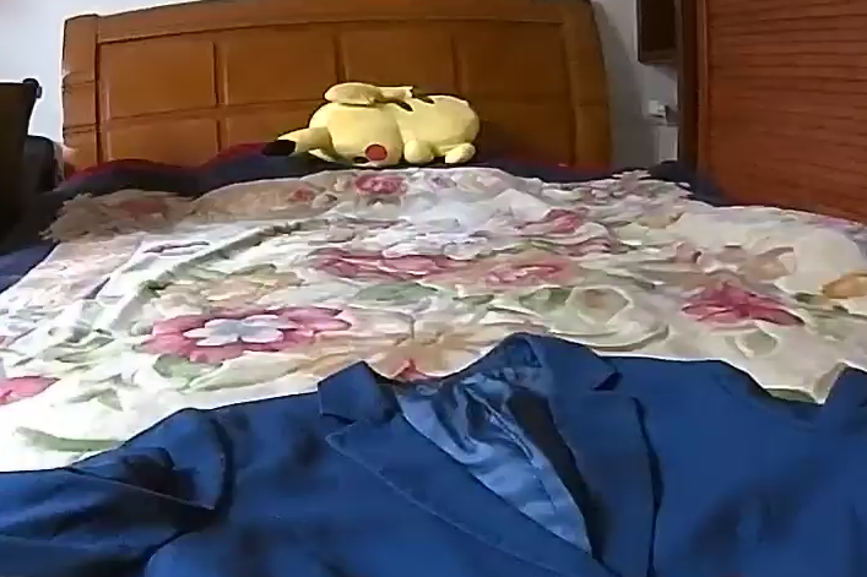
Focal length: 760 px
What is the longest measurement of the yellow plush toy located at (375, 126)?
It's about 37.0 centimeters long.
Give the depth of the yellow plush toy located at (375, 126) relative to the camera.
That's 159.5 centimeters.
